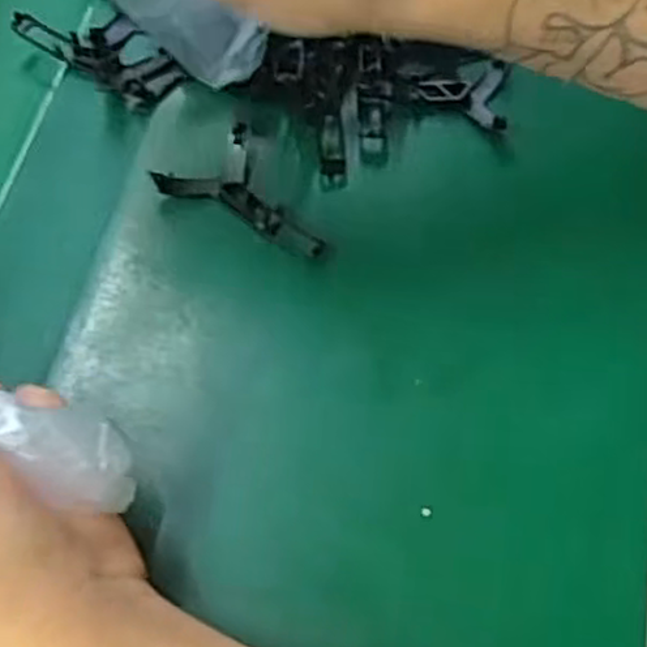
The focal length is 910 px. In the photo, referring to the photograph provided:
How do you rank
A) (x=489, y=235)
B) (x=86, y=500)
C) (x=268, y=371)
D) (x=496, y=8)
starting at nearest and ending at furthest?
(x=86, y=500), (x=496, y=8), (x=268, y=371), (x=489, y=235)

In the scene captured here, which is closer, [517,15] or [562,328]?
[517,15]

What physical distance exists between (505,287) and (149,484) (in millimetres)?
175

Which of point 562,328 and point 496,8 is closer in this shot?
point 496,8

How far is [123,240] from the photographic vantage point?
41.1cm

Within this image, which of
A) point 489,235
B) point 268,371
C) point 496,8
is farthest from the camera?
point 489,235

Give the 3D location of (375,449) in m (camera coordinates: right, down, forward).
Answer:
(0.021, 0.051, 0.367)

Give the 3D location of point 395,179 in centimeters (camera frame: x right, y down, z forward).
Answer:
(3.5, -6.8, 43.2)

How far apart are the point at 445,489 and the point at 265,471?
71 millimetres

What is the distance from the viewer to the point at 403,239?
1.373ft

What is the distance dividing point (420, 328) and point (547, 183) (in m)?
0.102

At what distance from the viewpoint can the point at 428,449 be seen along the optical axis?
1.208 feet

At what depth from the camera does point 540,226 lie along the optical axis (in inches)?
16.63

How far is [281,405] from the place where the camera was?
374 mm

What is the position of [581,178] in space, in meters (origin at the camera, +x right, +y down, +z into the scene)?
(0.125, -0.071, 0.433)

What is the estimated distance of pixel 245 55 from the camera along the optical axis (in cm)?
39.1

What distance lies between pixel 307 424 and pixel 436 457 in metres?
0.054

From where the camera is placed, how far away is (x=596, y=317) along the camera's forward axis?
40.1 centimetres

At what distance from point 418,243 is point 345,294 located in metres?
0.044

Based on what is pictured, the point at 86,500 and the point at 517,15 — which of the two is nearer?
the point at 86,500

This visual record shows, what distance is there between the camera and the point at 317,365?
0.383 meters

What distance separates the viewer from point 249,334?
1.277 feet

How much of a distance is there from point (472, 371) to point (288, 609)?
123 mm
